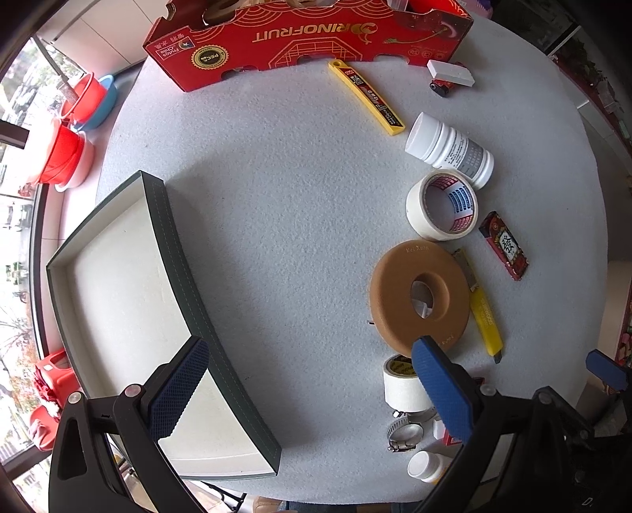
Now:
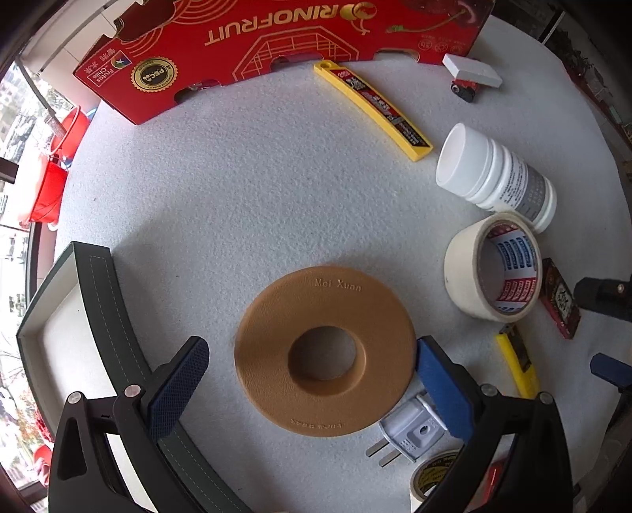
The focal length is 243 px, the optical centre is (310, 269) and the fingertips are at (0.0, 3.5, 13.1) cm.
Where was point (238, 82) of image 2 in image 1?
[271, 69]
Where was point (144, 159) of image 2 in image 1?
[195, 118]
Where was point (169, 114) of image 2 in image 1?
[214, 87]
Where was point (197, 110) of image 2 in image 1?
[239, 86]
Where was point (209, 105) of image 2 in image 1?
[249, 84]
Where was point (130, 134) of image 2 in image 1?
[179, 99]
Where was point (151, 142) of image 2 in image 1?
[201, 106]
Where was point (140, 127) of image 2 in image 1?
[188, 94]
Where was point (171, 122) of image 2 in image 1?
[217, 93]
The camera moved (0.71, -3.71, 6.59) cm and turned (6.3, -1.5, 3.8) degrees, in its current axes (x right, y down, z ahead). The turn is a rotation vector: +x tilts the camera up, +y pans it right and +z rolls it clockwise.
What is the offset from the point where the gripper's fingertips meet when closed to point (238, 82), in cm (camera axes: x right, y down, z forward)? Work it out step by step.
Match in image 1: (271, 69)
Lens distortion: large, but it mostly cancels out here
Corrected for the turn = (271, 69) rotated by (-6.3, 1.5, -3.8) degrees = (269, 113)
Parallax in x = 269 − 238 = 31 px
Pixels from centre = 269 − 310 = -41 px
Depth = (focal length × move right − pixels from centre × move ahead) / parallax = (243 × 0.71 − (-41) × 6.59) / 31 = (172.53 − (-270.19)) / 31 = 442.72 / 31 = 14.3 cm
Right of the camera ≈ -5.6 cm
Down from the camera ≈ -14.7 cm
Offset = (right, down, depth) − fingertips = (-5.6, -14.7, 14.3) − (0.0, 3.5, 13.1) = (-5.6, -18.2, 1.2) cm
Is that point where the fingertips would close? no
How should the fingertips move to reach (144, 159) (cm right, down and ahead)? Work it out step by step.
Match in image 1: (195, 118)
Lens distortion: too large to triangulate
Depth ≈ 13.6 cm
Right of the camera ≈ -12.3 cm
Down from the camera ≈ -8.2 cm
Offset = (right, down, depth) − fingertips = (-12.3, -8.2, 13.6) − (0.0, 3.5, 13.1) = (-12.3, -11.7, 0.5) cm
Is that point where the fingertips would close? no
